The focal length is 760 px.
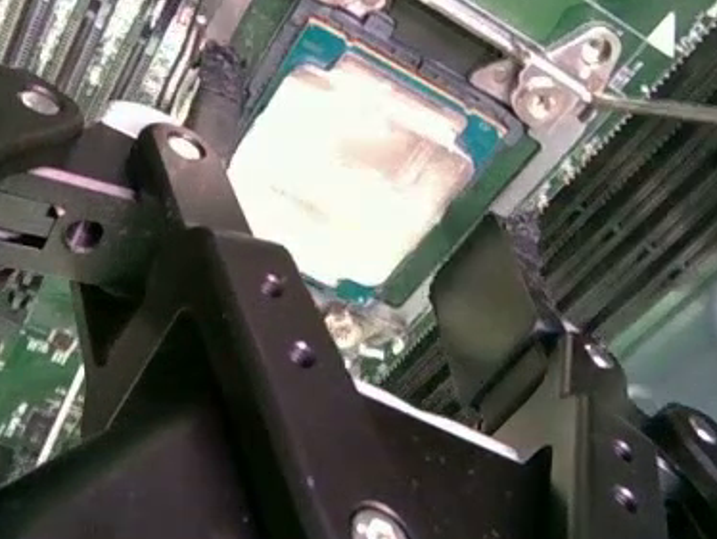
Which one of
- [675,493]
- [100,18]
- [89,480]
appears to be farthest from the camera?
[100,18]

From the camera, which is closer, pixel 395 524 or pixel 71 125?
pixel 395 524

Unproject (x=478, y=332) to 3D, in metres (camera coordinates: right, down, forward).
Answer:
(0.021, 0.011, 0.135)

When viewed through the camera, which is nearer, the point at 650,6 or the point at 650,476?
the point at 650,476

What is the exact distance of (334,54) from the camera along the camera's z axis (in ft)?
0.455

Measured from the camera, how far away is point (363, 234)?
0.528ft

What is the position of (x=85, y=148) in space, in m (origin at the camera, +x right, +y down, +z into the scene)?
(-0.038, -0.017, 0.102)

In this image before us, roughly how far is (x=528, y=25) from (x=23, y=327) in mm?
136

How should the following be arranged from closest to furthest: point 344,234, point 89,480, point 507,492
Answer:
point 89,480
point 507,492
point 344,234

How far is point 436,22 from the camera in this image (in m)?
0.140

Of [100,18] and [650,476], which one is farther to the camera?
[100,18]

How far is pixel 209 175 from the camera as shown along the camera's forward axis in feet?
0.339

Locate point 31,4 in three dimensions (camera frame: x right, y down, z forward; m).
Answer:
(-0.059, -0.048, 0.131)

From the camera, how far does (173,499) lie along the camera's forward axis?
6.4 cm

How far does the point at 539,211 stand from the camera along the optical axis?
16.9cm

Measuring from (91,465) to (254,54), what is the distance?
97mm

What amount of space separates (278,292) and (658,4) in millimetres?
100

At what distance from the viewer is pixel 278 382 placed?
0.072 meters

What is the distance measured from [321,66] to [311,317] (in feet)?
0.233

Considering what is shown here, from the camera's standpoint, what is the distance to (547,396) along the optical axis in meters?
0.108

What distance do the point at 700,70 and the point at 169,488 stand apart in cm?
12.9

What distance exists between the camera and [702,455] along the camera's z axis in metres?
0.111

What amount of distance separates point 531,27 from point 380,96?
31mm
